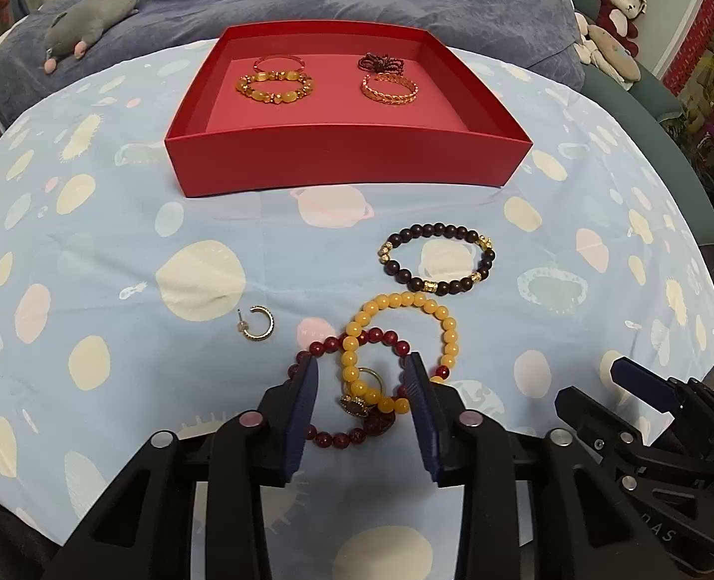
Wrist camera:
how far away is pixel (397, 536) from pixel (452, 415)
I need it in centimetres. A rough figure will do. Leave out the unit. 9
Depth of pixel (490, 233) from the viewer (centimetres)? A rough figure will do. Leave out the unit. 20
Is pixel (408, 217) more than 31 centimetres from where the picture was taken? No
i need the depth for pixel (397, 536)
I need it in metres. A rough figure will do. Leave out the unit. 0.11
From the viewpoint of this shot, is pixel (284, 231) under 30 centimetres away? Yes
